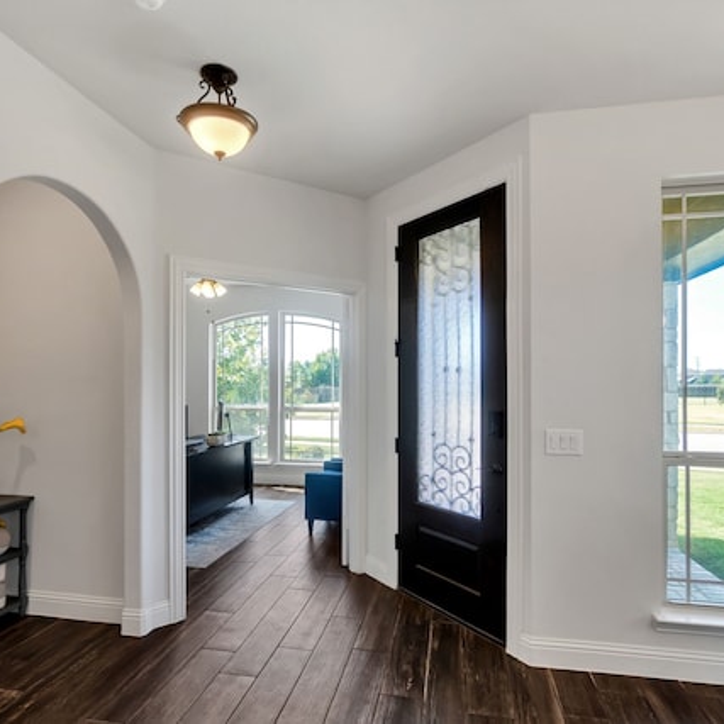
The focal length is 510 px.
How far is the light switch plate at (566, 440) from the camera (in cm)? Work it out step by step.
Edge pixels: (544, 442), (583, 442)
Real size ~ 19.6 cm
Size in pixels = 583 - 544 = 39 px
Distance = focal length * real size / size in pixels = 510 * 19.6 / 39 = 256.3 cm
